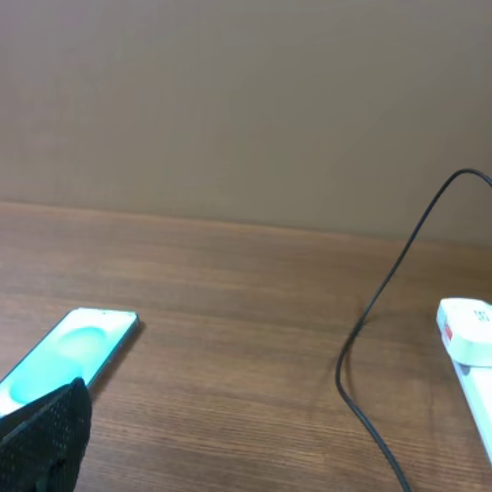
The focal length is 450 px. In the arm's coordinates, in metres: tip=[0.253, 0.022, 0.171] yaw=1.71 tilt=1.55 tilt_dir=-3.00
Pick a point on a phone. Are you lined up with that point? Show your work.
Phone: at (70, 356)
Going straight down, the gripper lands: below the image
Offset right in the image ≈ -0.186 m
Offset up in the image ≈ 0.217 m
Image right, in the arm's axes = (cos(yaw), sin(yaw)) = (cos(1.71), sin(1.71)) = (-0.139, 0.990)
Image up, in the arm's axes = (-sin(yaw), cos(yaw)) = (-0.990, -0.139)
Move = offset right × image right + offset up × image up = -0.186 × (-0.139, 0.990) + 0.217 × (-0.990, -0.139) = (-0.189, -0.214) m
New position = tip + move = (0.253, 0.022) + (-0.189, -0.214) = (0.064, -0.192) m
Length of the move = √((-0.189)² + (-0.214)²) = 0.286 m
Lined up (within 0.02 m)? 0.286 ≥ 0.02, so no
